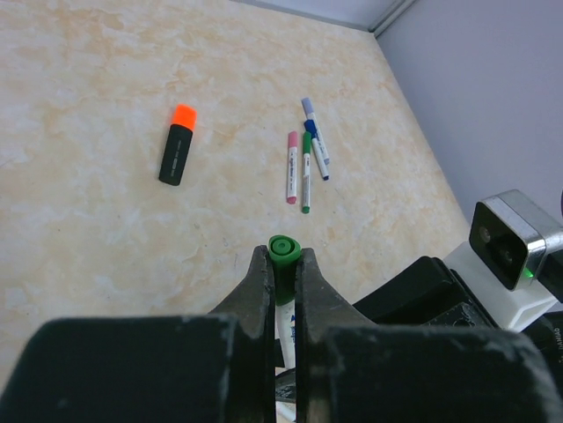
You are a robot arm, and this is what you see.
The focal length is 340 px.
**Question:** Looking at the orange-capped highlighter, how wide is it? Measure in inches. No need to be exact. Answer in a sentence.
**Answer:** To fit around the orange-capped highlighter, the fingers should spread 1 inch.

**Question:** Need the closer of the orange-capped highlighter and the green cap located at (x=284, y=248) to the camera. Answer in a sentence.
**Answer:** Of the green cap located at (x=284, y=248) and the orange-capped highlighter, the one nearer the lens is the green cap.

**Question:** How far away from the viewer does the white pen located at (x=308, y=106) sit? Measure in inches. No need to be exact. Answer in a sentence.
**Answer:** From the lens, the white pen located at (x=308, y=106) is about 23 inches away.

